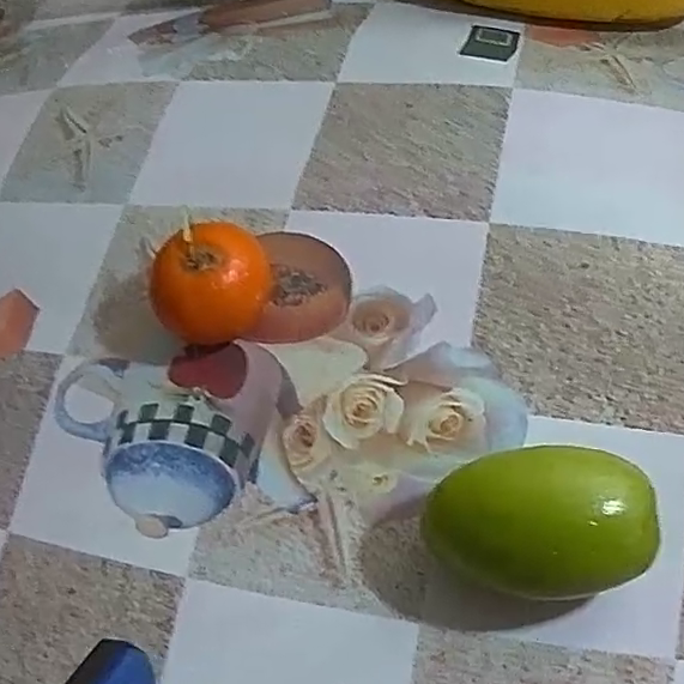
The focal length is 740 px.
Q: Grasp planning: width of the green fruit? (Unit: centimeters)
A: 3.7
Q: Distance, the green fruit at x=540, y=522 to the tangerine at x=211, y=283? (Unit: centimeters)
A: 11.3
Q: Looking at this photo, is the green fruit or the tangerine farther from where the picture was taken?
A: tangerine
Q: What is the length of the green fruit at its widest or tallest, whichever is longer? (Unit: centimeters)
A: 5.6
